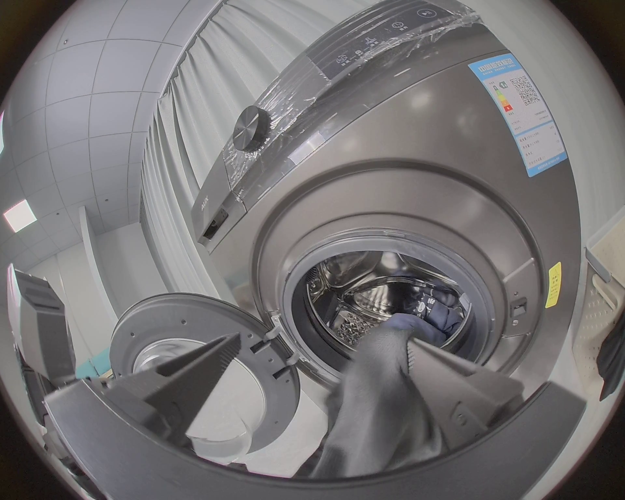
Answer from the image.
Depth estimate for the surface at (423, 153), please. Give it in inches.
4.5 in.

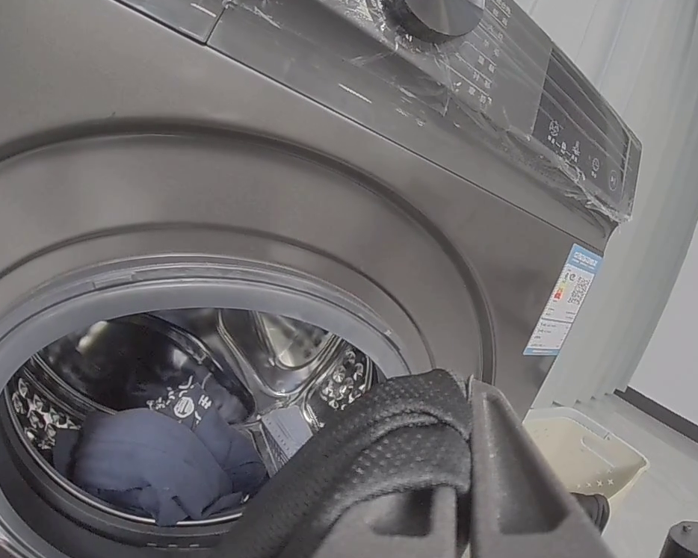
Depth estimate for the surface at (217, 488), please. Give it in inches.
17.1 in.

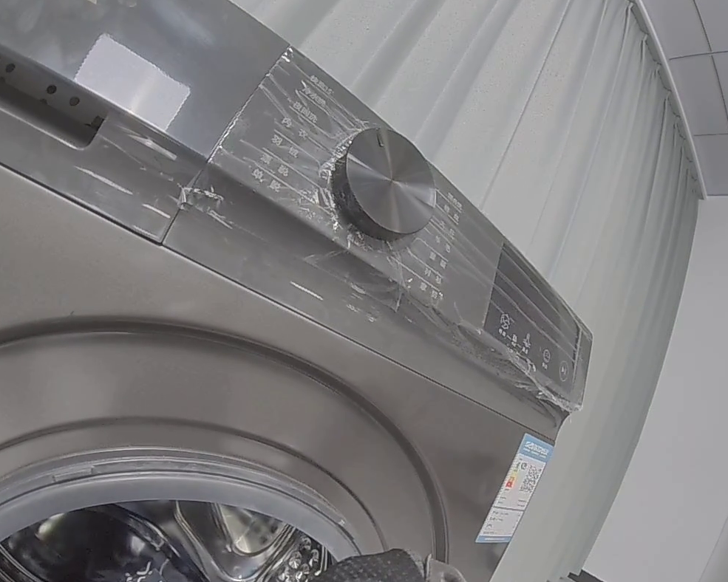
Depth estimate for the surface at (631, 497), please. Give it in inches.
66.6 in.

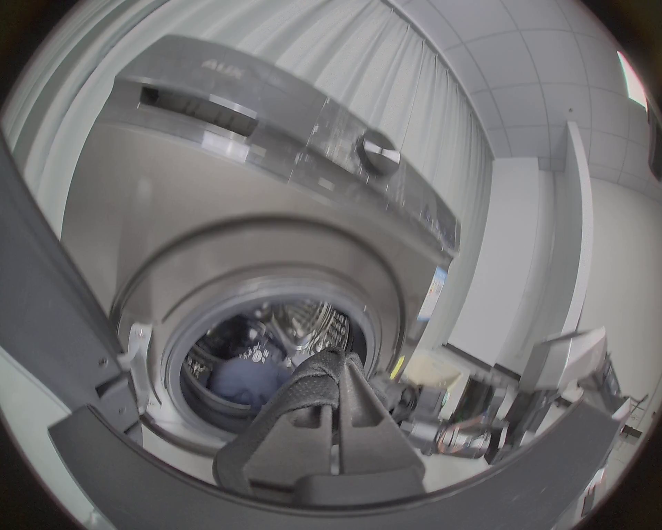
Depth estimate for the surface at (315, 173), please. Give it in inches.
6.4 in.

